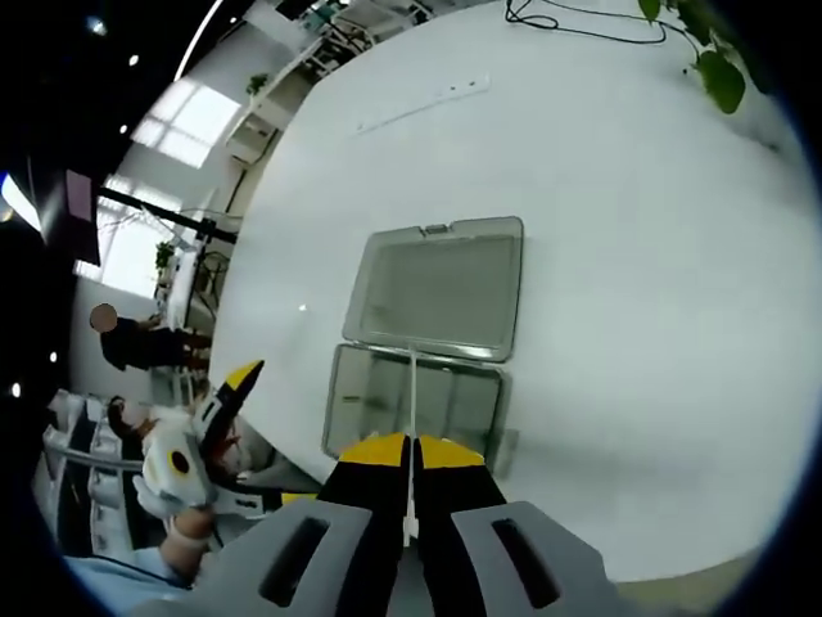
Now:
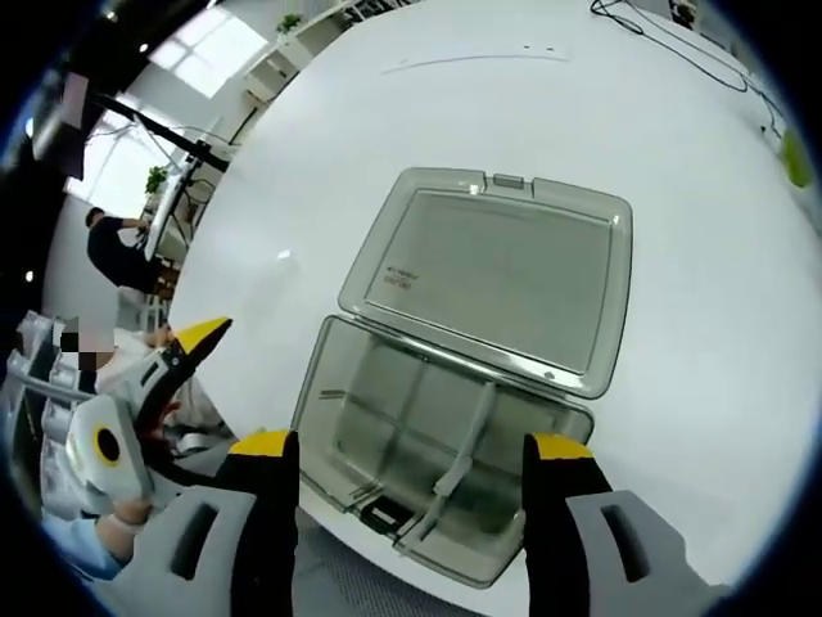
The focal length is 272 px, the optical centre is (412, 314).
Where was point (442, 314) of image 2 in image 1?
[407, 328]
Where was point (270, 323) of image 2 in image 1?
[300, 360]
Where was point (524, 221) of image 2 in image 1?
[451, 253]
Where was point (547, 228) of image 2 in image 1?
[466, 254]
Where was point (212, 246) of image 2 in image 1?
[239, 308]
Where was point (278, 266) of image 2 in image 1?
[298, 317]
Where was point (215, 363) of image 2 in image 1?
[258, 402]
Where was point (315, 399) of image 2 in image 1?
[338, 405]
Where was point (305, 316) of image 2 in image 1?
[325, 350]
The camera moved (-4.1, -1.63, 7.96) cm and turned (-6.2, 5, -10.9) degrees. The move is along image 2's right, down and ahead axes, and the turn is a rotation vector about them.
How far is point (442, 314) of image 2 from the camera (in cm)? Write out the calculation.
In image 1: (407, 328)
Lens distortion: small
Corrected for the turn = (407, 328) rotated by (6.2, -5, 10.9) degrees = (383, 295)
Disparity in x = 383 − 442 = -59 px
Pixels from centre = 383 − 412 = -29 px
Depth = (focal length × move right − pixels from centre × move ahead) / disparity = (272 × (-4.1) − (-29) × 7.96) / (-59) = (-1115.2 − (-230.84)) / (-59) = -884.36 / (-59) = 15.0 cm
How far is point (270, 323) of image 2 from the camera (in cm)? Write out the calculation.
In image 1: (300, 360)
Lens distortion: too large to triangulate
Depth ≈ 26.3 cm
